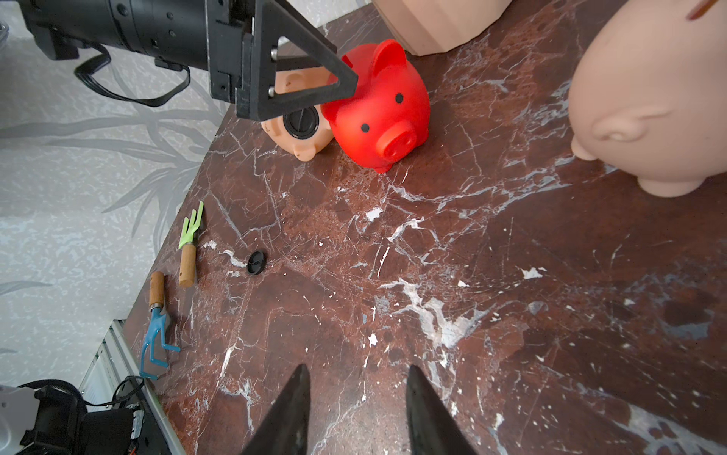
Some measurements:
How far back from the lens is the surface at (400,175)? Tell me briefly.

The surface at (400,175) sits about 11.5 inches away.

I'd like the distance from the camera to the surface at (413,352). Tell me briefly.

8.7 inches, roughly.

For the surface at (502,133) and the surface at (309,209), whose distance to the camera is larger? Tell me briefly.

The surface at (309,209), it's more distant.

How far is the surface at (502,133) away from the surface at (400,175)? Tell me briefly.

About 4.1 inches apart.

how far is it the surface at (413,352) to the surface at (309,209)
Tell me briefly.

Around 8.5 inches, point to point.

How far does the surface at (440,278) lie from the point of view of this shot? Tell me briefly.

9.0 inches.

